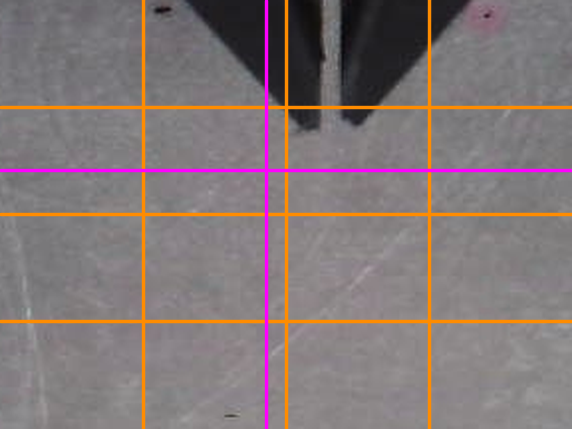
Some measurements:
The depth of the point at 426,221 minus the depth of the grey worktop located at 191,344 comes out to -3 inches.
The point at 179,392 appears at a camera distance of 17 inches.
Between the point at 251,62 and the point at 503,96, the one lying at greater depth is the point at 503,96.
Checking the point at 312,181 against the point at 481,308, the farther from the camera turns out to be the point at 481,308.
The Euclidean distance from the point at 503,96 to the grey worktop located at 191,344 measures 7 inches.
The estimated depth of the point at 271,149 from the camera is 12 inches.
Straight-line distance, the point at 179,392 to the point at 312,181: 7 inches.
